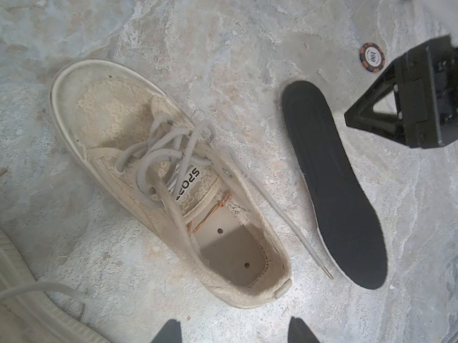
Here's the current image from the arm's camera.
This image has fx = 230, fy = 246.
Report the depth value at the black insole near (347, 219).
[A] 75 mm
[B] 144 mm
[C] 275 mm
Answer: C
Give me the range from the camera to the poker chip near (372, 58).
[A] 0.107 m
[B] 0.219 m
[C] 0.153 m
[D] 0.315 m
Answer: D
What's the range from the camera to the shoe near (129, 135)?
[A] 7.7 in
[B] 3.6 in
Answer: A
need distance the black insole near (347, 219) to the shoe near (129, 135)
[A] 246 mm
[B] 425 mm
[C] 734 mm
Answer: A
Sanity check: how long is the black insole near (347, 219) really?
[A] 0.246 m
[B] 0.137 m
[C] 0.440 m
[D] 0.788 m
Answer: A
